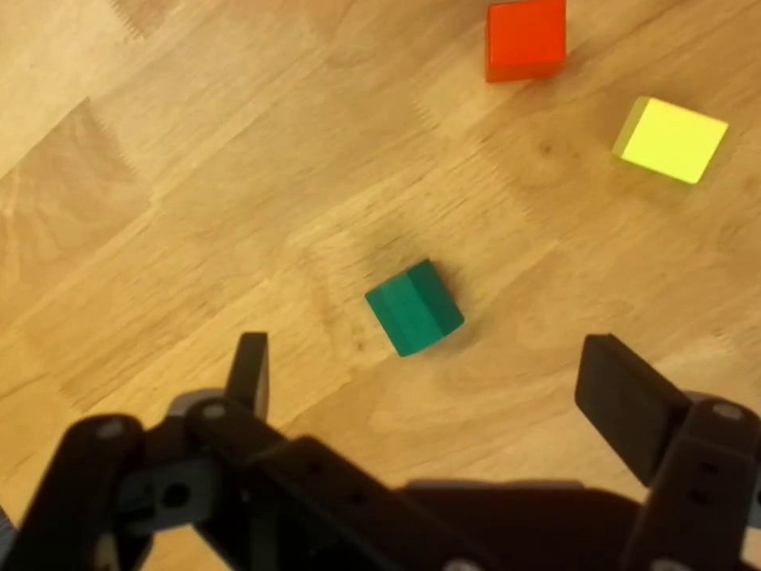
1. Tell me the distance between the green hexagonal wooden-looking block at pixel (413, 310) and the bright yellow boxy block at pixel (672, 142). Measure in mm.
136 mm
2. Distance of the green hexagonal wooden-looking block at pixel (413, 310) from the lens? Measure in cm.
28.3 cm
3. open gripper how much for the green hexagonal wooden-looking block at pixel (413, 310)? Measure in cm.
3.8 cm
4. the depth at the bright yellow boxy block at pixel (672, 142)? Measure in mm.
256 mm
